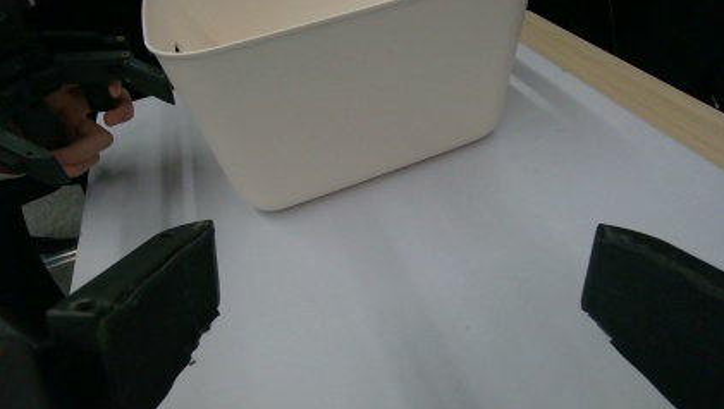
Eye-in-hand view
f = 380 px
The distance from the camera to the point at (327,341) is 24.0 cm.
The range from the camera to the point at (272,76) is 22.1 cm.
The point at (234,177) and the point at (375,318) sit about 14.4 cm from each other.
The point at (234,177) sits 27.8 cm from the camera.
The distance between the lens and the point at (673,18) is 101.5 cm.
